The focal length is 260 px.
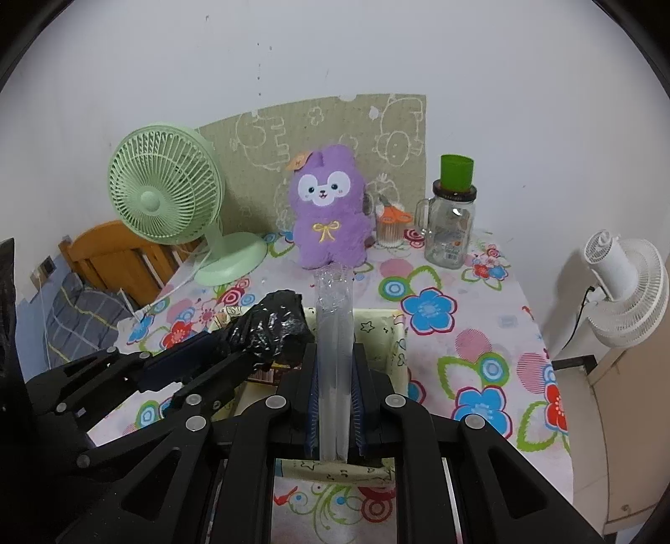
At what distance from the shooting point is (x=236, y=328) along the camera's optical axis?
13.8 centimetres

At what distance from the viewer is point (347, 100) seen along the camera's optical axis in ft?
1.22

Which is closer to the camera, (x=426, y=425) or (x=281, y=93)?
(x=426, y=425)

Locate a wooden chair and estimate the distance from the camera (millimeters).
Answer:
[112,255], 671 millimeters

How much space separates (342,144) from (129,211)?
402 millimetres

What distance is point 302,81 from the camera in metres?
0.35

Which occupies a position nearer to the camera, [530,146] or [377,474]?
[377,474]

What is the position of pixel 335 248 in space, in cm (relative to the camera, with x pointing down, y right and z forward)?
(-6.3, 0.4, 42.5)

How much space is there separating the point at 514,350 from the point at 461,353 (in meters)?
0.08

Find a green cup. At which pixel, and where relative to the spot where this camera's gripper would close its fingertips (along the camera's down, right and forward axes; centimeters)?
[457,173], offset (-19.9, 17.8, 18.6)

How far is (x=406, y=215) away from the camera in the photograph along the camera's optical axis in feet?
1.33

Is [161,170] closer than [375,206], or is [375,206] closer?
[161,170]

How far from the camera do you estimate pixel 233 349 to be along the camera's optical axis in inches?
5.23

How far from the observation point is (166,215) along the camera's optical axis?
320 millimetres

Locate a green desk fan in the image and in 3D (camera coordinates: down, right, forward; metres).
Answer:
(167,196), at (-0.129, -0.238, 0.298)

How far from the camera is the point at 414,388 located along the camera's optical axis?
0.888 feet

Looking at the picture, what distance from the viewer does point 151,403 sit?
279 millimetres

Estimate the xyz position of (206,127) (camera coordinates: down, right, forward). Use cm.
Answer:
(-33.9, -26.9, 42.1)

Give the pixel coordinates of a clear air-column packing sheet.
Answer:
(333, 334)

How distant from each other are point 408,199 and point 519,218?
0.883ft

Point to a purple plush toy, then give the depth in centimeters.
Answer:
[329,206], 40.6 centimeters

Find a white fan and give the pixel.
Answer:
(624,288)

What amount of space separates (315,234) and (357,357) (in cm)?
33.6
